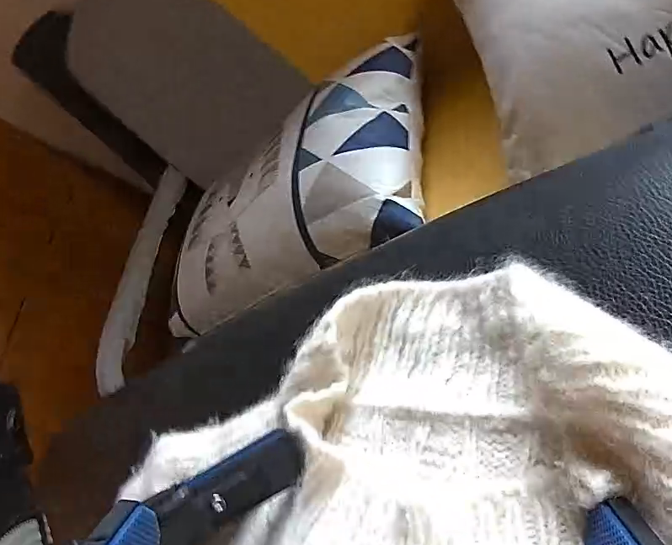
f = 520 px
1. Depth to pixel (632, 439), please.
Approximately 100 mm
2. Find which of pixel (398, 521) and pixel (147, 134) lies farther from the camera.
Pixel (147, 134)
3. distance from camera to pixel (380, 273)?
Approximately 257 mm
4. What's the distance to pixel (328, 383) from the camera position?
Approximately 197 mm
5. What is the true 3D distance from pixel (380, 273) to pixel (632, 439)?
Approximately 167 mm
